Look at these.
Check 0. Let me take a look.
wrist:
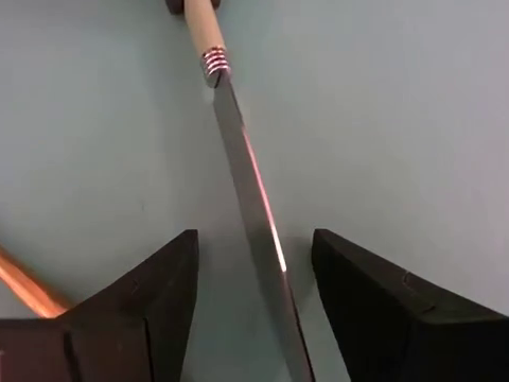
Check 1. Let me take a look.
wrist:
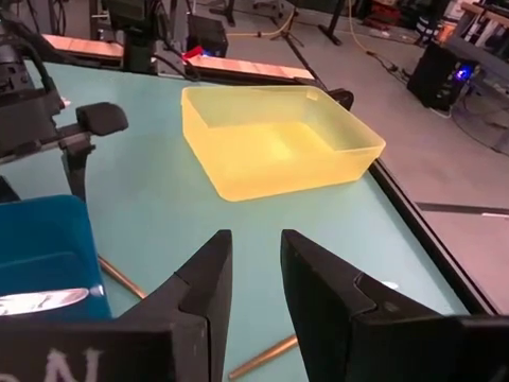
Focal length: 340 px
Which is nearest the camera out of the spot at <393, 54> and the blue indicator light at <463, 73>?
the blue indicator light at <463, 73>
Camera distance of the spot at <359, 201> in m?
0.50 m
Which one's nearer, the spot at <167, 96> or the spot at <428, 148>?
the spot at <167, 96>
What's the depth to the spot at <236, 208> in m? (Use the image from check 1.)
0.42 m
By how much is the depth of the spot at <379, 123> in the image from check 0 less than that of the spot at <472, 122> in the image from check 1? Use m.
3.10 m
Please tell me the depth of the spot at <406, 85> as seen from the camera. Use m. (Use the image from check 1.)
3.60 m
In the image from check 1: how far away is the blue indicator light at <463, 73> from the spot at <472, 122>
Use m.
0.44 m
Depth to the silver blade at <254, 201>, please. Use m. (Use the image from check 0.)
0.11 m
